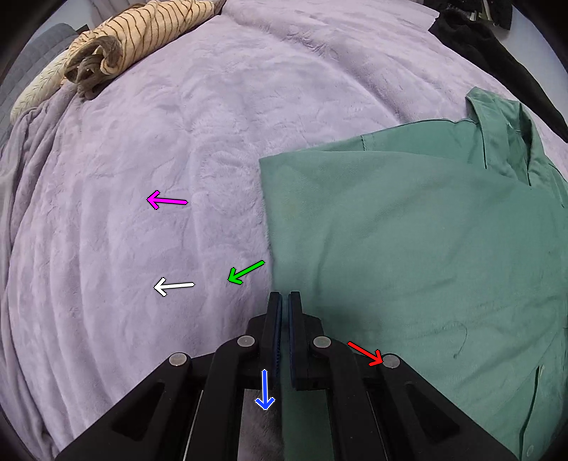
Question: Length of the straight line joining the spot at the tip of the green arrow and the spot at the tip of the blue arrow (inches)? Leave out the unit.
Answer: 3.1

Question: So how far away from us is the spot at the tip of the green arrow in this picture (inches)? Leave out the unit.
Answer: 4.6

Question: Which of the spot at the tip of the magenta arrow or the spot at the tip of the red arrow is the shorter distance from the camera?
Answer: spot at the tip of the red arrow

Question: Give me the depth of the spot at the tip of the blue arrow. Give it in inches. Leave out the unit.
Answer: 4.0

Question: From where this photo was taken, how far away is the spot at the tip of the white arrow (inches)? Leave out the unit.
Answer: 4.6

